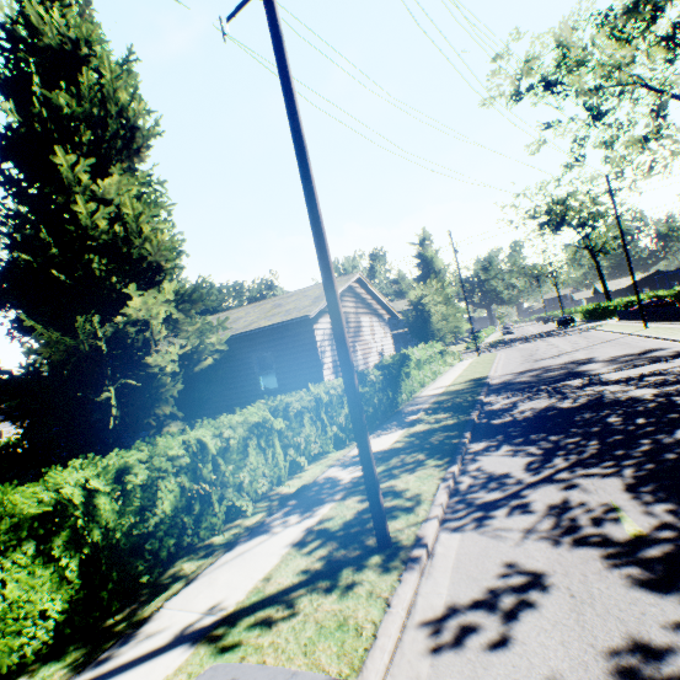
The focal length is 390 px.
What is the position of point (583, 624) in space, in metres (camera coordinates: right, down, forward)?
(2.24, 2.63, 3.80)

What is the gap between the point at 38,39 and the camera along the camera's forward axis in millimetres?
13401

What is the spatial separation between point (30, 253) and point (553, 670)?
1827 centimetres

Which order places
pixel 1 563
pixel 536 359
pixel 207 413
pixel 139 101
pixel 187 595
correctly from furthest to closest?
1. pixel 536 359
2. pixel 207 413
3. pixel 139 101
4. pixel 187 595
5. pixel 1 563

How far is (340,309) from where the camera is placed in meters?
5.74

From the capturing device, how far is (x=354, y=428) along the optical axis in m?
5.71

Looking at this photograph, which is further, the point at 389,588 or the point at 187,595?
the point at 187,595

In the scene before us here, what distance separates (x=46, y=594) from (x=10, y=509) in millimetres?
1119

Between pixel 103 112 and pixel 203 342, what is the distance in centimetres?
903

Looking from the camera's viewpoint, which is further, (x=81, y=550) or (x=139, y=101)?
(x=139, y=101)

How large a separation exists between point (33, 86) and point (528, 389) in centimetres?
2163

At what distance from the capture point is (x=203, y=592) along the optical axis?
5.38 m

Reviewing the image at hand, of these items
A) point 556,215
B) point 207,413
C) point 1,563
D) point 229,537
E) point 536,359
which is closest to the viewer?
point 1,563

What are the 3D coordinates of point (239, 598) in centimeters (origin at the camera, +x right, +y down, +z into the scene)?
(-131, 332, 507)

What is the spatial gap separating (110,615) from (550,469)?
298 inches

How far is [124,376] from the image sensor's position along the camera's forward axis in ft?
42.9

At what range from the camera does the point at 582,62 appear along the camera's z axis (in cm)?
2191

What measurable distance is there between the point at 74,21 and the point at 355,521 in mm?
19186

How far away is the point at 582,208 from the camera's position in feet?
180

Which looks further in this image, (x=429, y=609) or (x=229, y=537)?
(x=229, y=537)

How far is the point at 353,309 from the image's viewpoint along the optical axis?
19723mm

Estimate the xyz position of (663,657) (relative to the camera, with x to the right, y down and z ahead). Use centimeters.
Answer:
(257, 253, 332)

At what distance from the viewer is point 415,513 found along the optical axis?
655 cm
